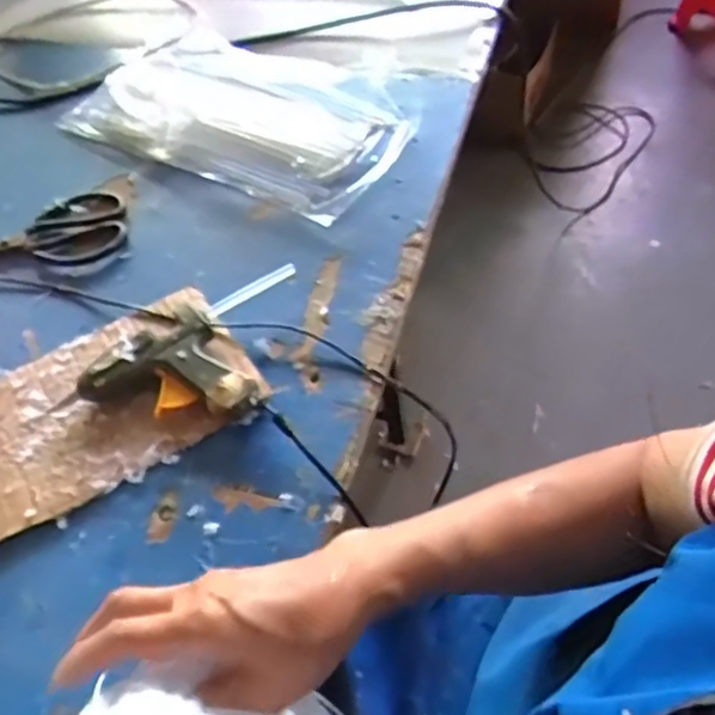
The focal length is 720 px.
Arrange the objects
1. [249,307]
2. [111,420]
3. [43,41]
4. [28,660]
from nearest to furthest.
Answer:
[28,660] → [111,420] → [249,307] → [43,41]

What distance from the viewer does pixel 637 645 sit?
0.292m

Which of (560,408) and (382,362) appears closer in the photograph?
(382,362)

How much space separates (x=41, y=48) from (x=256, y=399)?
0.637 m

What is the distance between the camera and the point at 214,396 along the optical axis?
0.532 m

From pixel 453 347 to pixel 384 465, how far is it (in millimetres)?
239

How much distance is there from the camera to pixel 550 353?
1.376m

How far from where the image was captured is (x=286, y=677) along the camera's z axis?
332 millimetres

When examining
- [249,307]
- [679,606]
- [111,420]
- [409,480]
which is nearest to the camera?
[679,606]

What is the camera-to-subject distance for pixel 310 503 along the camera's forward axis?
503mm

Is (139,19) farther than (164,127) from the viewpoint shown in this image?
Yes

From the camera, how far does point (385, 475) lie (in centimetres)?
124.4

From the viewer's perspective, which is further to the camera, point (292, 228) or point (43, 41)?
point (43, 41)

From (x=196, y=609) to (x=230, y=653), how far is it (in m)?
0.025

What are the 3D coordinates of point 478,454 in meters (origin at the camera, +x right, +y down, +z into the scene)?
(0.211, 0.169, 1.254)

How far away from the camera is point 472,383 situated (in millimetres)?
1275

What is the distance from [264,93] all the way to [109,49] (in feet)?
0.849

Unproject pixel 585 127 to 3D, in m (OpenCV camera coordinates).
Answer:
(0.495, -0.500, 1.570)

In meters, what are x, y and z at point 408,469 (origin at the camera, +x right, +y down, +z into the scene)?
(0.088, 0.193, 1.248)

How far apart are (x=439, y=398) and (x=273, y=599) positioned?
936mm

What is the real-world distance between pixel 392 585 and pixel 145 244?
447mm

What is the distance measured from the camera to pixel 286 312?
2.009 ft

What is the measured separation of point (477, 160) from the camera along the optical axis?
153.7cm
